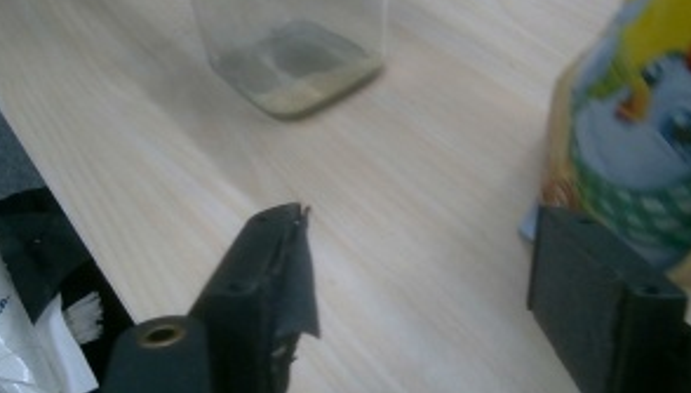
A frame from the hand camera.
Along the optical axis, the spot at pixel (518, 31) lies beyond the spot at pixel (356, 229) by 0.081 m.
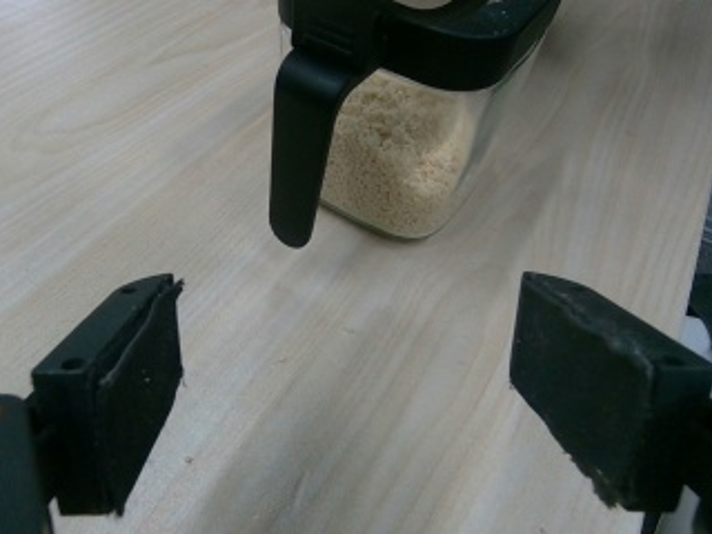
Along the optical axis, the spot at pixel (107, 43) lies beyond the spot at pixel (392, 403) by 0.100 m.
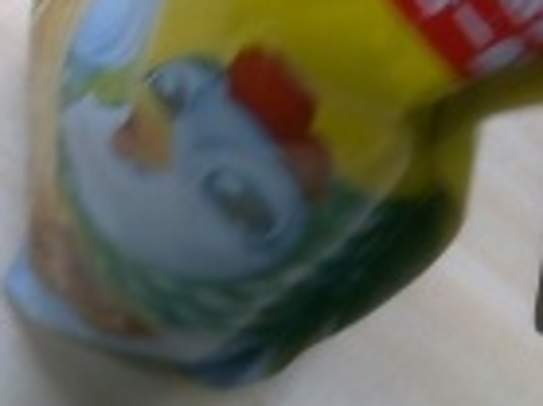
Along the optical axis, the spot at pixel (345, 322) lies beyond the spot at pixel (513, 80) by 0.042 m.
